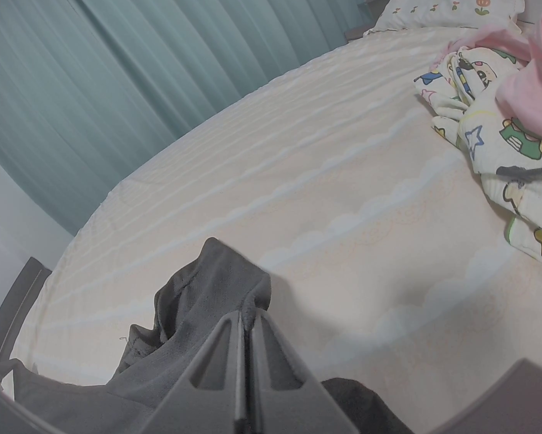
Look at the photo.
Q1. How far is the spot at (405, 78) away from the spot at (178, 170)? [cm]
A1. 50.4

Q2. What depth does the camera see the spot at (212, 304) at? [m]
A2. 0.138

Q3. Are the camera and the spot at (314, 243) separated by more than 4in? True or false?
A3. True

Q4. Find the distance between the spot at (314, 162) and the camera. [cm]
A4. 21.1

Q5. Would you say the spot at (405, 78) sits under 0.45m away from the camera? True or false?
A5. True

